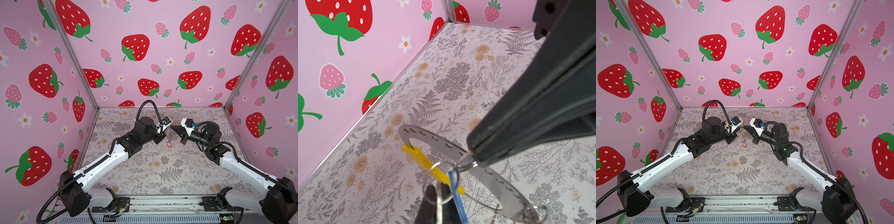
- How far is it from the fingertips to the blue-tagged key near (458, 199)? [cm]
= 1.6
